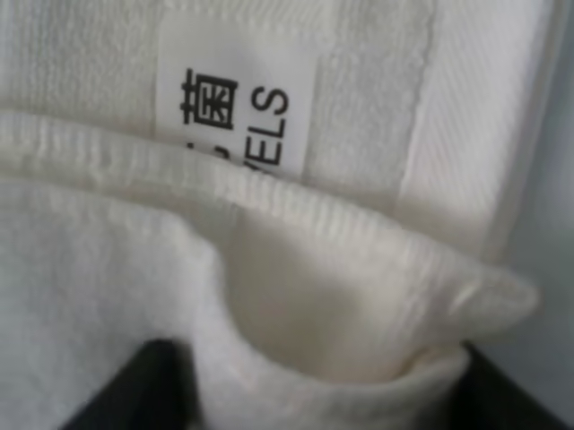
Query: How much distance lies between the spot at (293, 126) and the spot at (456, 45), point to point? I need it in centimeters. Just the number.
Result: 3.3
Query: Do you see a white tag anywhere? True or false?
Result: True
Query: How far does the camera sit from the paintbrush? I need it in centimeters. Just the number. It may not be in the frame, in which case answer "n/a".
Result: n/a
